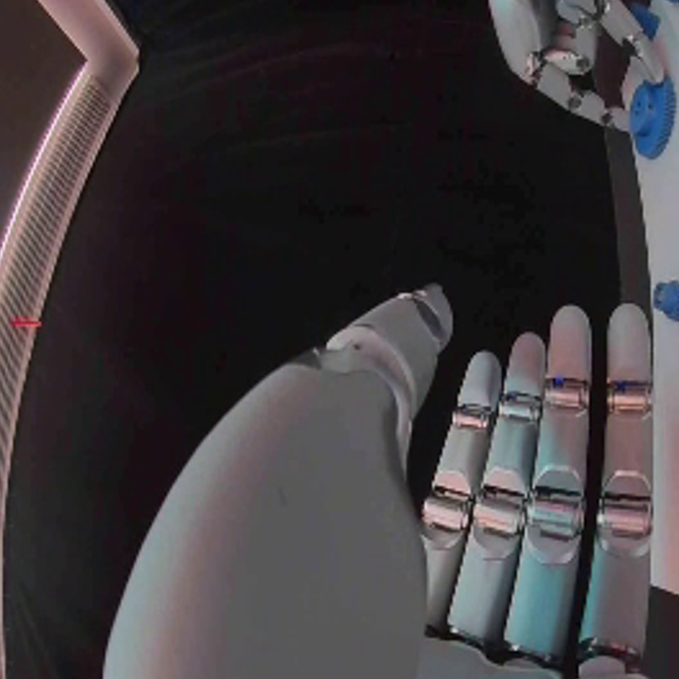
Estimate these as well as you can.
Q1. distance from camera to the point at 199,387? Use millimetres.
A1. 786 mm.

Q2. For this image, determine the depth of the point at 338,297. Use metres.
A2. About 0.730 m.

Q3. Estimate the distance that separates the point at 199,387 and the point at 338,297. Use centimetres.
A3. It comes to 36.0 cm.

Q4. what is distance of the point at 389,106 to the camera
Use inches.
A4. Estimated at 32.8 in.

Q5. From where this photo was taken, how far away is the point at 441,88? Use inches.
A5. Roughly 31.2 in from the viewpoint.

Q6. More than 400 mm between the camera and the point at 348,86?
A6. Yes

